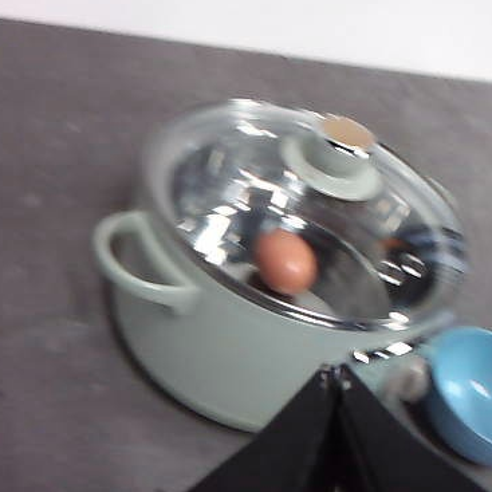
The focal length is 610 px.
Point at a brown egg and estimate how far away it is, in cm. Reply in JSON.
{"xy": [287, 263], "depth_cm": 45.2}
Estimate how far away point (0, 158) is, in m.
0.54
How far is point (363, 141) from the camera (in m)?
0.40
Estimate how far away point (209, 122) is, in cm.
43.9
